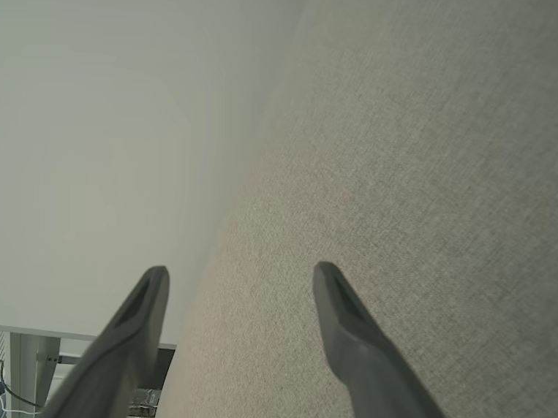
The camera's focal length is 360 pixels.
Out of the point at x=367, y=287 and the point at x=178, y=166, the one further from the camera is the point at x=178, y=166.
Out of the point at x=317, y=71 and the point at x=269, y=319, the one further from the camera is the point at x=317, y=71.
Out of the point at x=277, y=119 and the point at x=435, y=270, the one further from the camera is the point at x=277, y=119.
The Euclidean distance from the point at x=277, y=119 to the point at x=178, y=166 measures 0.446 m.
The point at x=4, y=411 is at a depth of 0.966 m.
